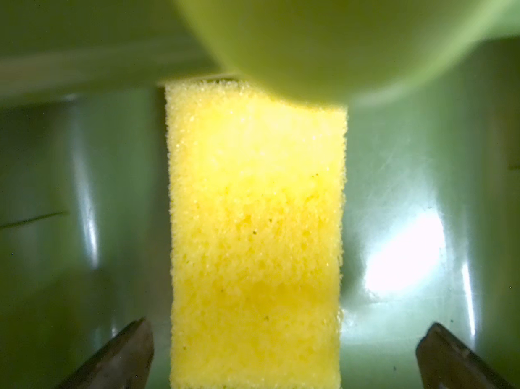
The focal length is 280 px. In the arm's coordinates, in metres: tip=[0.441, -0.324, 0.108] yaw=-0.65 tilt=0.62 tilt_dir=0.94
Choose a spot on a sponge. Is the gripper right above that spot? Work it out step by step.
Sponge: at (254, 237)
Going straight down, the gripper lands at: (281, 329)
Offset right in the image: about -0.010 m
Offset up in the image: about 0.030 m
Image right, in the arm's axes = (cos(yaw), sin(yaw)) = (cos(-0.65), sin(-0.65)) = (0.796, -0.605)
Image up, in the arm's axes = (-sin(yaw), cos(yaw)) = (0.605, 0.796)
Move = offset right * image right + offset up * image up = -0.010 * (0.796, -0.605) + 0.030 * (0.605, 0.796) = (0.010, 0.030) m
Target = tip + move = (0.441, -0.324) + (0.010, 0.030) = (0.451, -0.294) m
Length of the move = sqrt(0.010^2 + 0.030^2) = 0.032 m
Lined up (within 0.02 m)? 0.032 >= 0.02, so no
